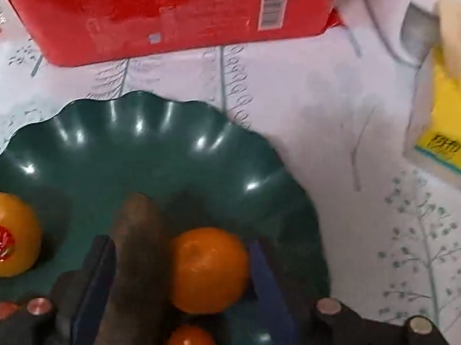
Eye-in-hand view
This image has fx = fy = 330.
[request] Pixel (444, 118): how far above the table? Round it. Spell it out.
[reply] five centimetres
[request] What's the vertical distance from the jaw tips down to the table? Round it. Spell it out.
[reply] six centimetres
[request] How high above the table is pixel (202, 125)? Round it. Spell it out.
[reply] two centimetres
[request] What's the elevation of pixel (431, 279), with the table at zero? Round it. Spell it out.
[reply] zero centimetres
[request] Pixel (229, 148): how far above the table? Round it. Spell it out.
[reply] two centimetres
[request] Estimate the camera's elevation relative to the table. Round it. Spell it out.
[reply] nineteen centimetres
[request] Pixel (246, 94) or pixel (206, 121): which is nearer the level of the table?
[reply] pixel (246, 94)
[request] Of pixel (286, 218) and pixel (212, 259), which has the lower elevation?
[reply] pixel (286, 218)
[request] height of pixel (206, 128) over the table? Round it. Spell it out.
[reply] two centimetres
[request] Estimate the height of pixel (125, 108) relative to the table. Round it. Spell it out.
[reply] two centimetres
